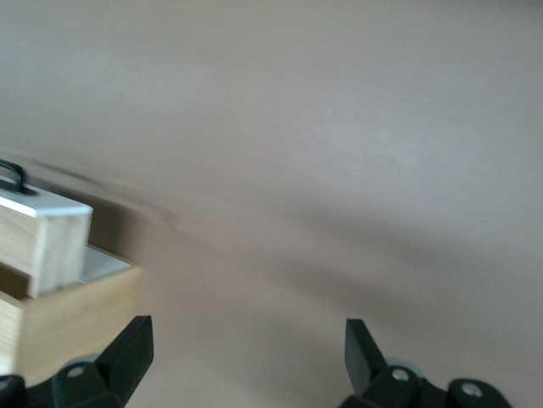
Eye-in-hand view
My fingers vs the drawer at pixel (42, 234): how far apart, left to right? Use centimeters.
26.5 centimeters left, roughly.
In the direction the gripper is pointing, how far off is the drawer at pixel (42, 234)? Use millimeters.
232 millimeters along the approach axis.
